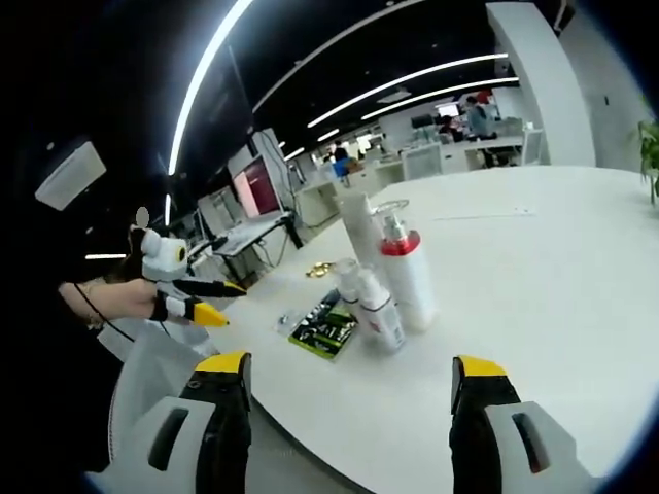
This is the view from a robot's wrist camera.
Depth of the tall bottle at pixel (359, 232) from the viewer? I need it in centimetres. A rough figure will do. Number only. 25
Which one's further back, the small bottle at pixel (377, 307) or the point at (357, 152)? point at (357, 152)
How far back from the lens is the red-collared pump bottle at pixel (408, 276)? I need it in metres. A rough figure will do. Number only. 0.22
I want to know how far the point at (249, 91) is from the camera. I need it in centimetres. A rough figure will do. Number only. 264
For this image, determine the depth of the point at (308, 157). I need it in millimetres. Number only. 5173
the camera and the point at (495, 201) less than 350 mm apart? No.
